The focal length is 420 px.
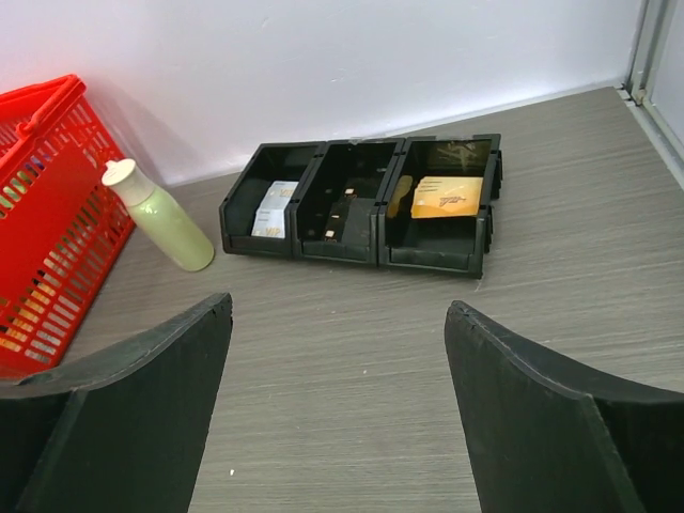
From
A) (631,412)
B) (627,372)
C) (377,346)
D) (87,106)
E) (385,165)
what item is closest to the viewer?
(631,412)

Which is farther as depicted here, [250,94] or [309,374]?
[250,94]

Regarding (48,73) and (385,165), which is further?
(48,73)

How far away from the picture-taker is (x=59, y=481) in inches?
2.53

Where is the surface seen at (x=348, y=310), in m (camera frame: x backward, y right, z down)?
(-0.506, 0.006, 0.065)

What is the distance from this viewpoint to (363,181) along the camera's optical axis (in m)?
0.627

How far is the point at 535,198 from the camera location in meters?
0.521

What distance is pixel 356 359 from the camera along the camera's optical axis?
463 mm

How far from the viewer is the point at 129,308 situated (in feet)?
2.070

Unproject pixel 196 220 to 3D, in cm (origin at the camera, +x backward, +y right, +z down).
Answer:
(-72.2, -25.5, -6.1)

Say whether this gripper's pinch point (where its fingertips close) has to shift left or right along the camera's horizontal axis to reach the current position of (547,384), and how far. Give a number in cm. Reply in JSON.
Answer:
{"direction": "right", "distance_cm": 4.0}

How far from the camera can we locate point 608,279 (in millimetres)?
429

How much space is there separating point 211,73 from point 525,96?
50.9cm

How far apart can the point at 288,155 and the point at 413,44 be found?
249mm

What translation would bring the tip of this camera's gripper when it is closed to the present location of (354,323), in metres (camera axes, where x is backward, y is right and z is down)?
(-0.343, 0.015, 0.061)

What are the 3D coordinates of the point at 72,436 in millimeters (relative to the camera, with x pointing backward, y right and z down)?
(-63, -41, 27)

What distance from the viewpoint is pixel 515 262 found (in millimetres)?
475

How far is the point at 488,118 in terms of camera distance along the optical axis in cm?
64.2

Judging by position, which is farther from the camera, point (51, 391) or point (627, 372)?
point (627, 372)

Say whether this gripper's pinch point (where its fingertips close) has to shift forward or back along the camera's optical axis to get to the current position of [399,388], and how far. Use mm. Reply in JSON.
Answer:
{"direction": "forward", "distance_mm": 280}

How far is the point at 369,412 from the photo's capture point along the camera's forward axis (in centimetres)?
42.4

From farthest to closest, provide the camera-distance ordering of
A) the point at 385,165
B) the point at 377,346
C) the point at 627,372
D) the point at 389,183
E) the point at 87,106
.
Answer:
the point at 87,106
the point at 385,165
the point at 389,183
the point at 377,346
the point at 627,372

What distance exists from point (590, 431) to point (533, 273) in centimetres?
43.4

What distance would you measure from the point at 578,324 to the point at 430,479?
20.8 centimetres

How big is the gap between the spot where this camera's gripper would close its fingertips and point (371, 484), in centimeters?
30.4

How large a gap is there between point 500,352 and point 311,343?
1.351 ft

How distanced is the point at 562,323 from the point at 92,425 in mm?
437
